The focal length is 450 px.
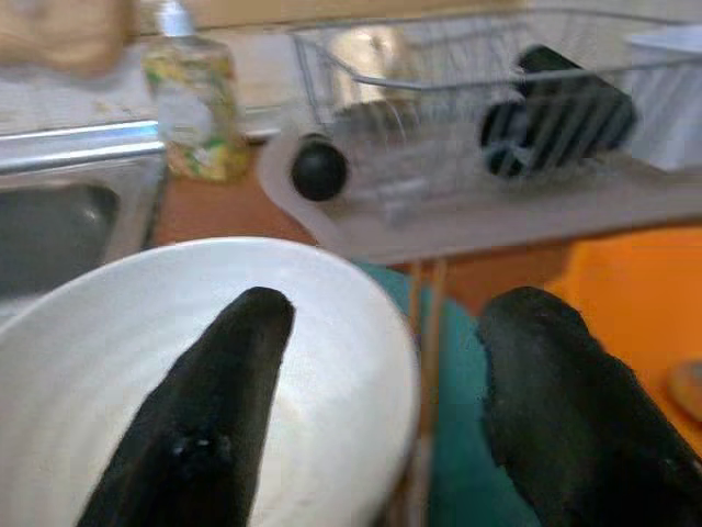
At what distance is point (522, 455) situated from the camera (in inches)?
3.03

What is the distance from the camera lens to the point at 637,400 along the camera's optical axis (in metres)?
0.065

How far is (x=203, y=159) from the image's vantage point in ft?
1.405

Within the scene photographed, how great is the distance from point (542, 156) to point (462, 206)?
80 mm

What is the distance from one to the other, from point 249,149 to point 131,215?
15.5cm

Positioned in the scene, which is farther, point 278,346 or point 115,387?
point 115,387

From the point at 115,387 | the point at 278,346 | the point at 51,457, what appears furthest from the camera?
the point at 115,387

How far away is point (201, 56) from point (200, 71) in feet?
0.042

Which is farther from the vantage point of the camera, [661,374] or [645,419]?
[661,374]

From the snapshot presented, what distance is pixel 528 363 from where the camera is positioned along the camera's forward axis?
0.256ft

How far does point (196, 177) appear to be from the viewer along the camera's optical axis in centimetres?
44.1

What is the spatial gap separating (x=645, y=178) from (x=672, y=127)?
0.045 metres

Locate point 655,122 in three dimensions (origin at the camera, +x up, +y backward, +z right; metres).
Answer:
(0.108, -0.348, 0.245)

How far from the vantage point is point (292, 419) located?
0.187 meters

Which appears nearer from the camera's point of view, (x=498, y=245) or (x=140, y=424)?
(x=140, y=424)

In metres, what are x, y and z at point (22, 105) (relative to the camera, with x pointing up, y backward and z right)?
(0.170, -0.496, -0.366)

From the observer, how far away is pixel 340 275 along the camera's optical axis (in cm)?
18.8

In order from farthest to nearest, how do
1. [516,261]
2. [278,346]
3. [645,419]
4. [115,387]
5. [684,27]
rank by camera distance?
[684,27] → [516,261] → [115,387] → [278,346] → [645,419]

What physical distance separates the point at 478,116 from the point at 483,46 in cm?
24.2

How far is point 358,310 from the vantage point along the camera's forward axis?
0.177 meters

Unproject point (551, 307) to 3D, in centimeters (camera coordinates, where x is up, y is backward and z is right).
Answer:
(-1.0, -8.7, 4.0)

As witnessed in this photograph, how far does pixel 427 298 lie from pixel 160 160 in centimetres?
37.1

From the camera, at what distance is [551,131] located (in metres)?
0.345
